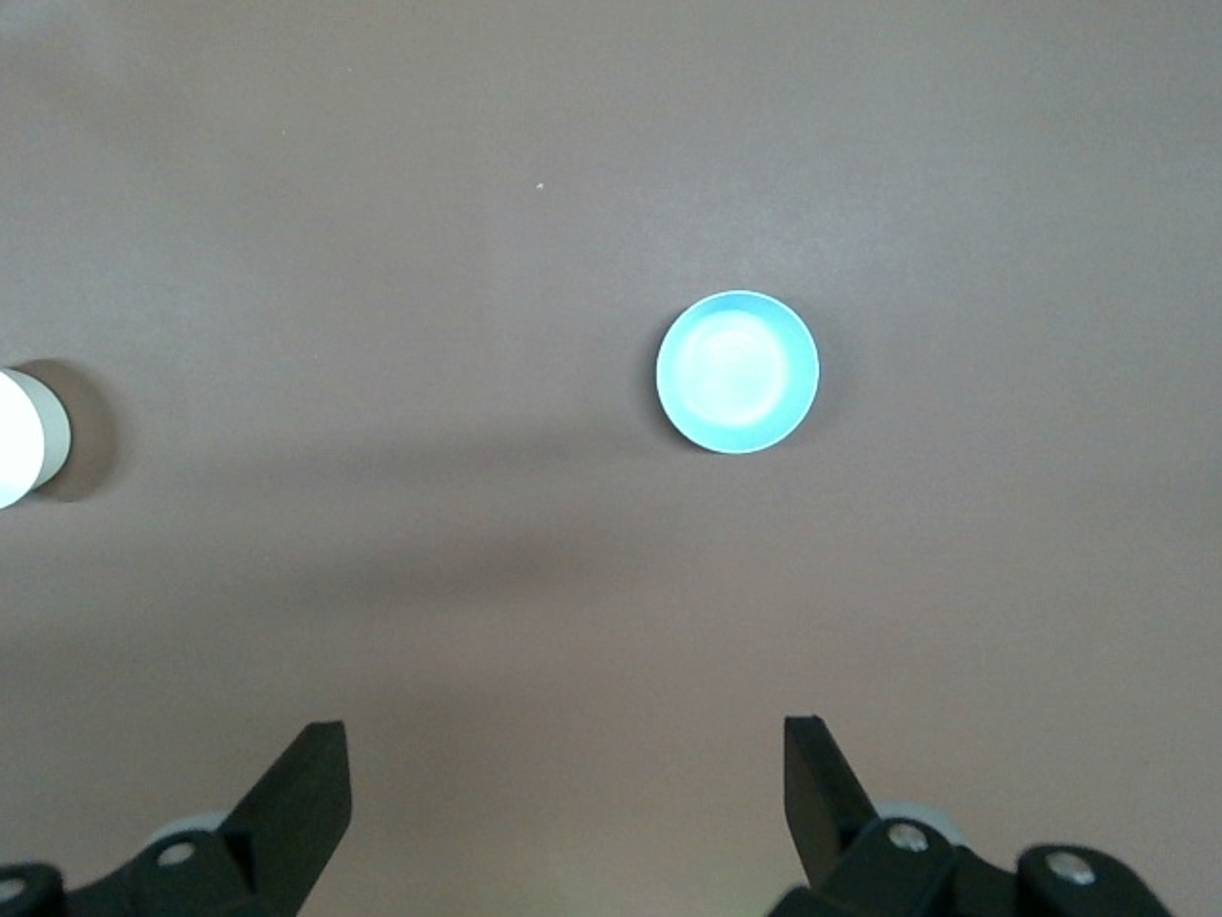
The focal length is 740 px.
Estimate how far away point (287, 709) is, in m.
0.641
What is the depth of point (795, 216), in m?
0.566
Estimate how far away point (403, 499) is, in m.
0.609
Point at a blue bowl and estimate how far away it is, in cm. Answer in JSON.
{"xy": [736, 358], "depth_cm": 57.6}
